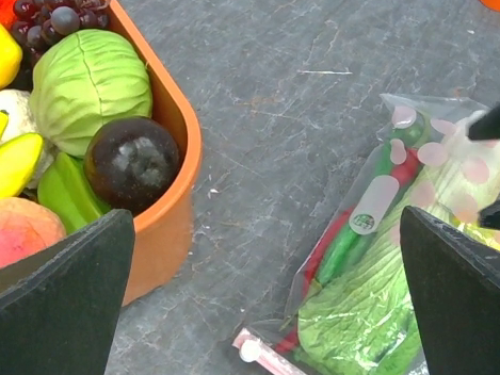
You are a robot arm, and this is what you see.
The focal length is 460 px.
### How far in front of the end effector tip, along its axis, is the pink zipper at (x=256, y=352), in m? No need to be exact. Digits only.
0.04

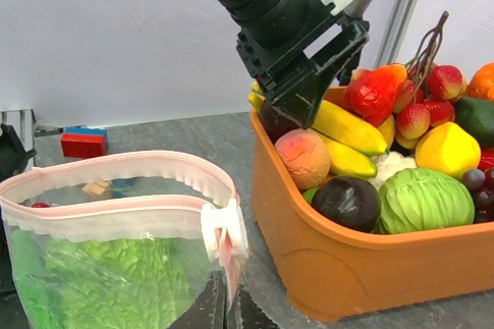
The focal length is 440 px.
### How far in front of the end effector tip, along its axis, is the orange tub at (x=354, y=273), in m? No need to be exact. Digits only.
0.16

